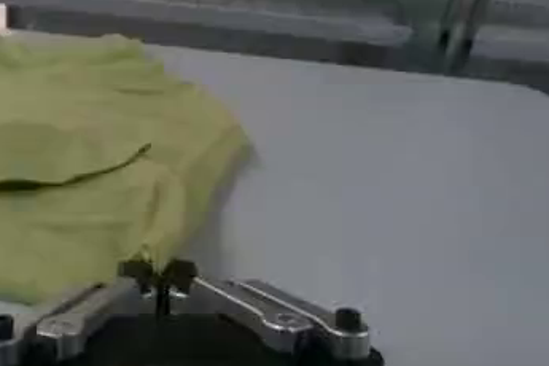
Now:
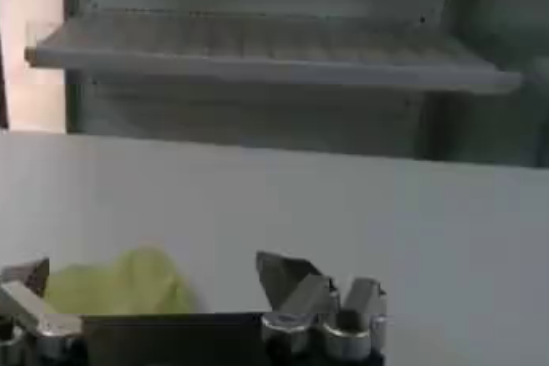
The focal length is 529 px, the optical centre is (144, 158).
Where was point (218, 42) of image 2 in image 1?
out of view
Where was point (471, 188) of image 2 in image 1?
[325, 75]
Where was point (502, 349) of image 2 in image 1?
[306, 149]
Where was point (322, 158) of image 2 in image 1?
[212, 52]
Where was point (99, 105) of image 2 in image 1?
hidden
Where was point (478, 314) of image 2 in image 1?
[298, 134]
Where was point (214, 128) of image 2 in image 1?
hidden
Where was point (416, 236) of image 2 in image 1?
[270, 96]
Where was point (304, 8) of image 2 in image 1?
out of view
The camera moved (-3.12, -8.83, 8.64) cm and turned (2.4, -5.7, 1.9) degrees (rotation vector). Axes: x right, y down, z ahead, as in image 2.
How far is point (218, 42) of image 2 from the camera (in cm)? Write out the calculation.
Match in image 1: out of view, so can't triangulate
Depth ≈ 109.0 cm
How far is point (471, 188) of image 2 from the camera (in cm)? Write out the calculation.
Match in image 1: (325, 75)
Lens distortion: small
Without the rotation = (325, 75) rotated by (-2.4, 5.7, -1.9) degrees = (382, 88)
Shift in y = 88 − 188 = -100 px
Pixels from centre = 88 − 158 = -70 px
Depth = (focal length × move down − pixels from centre × move ahead) / shift = (529 × (-8.83) − (-70) × 8.64) / (-100) = (-4671.07 − (-604.8)) / (-100) = -4066.27 / (-100) = 40.7 cm
